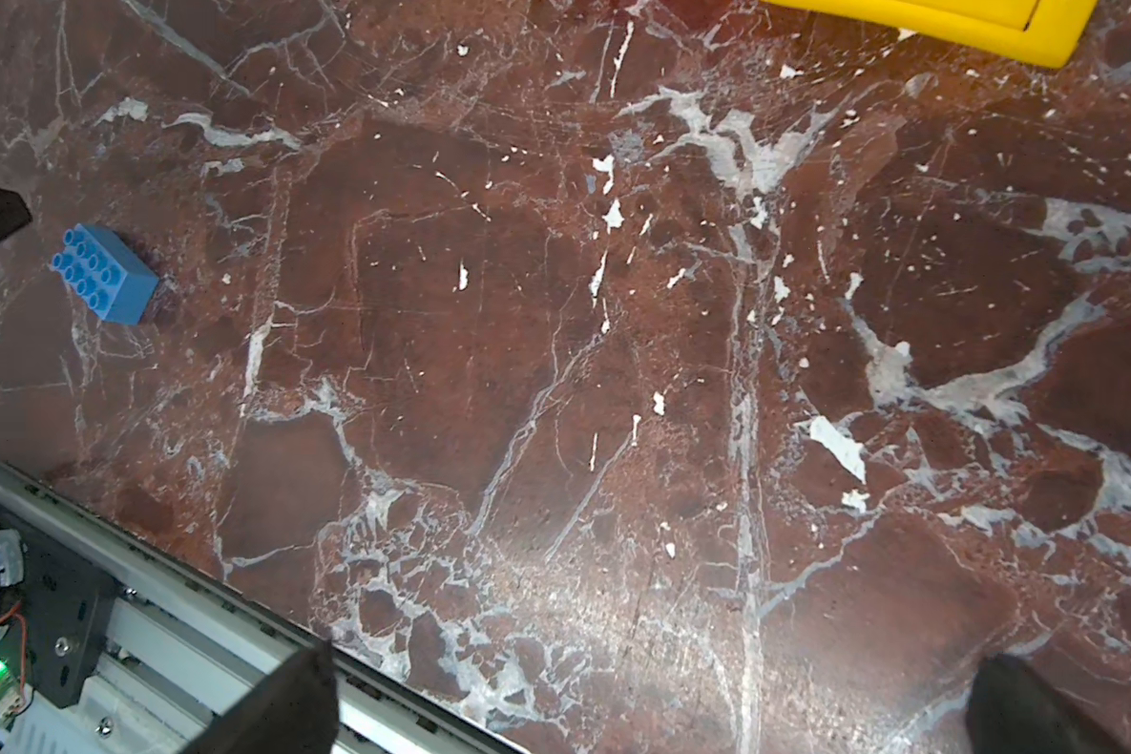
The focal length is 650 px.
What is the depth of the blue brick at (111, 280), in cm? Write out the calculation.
Actual span ≈ 6.9 cm
Edges: (64, 233), (142, 311)
Span in the image = √((142 − 64)² + (311 − 233)²) = 110 px
Depth = focal length × actual span ÷ span in the image = 650 × 6.9 ÷ 110 = 40.8 cm
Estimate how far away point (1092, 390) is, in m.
0.22
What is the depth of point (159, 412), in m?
0.38
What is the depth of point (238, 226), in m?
0.38
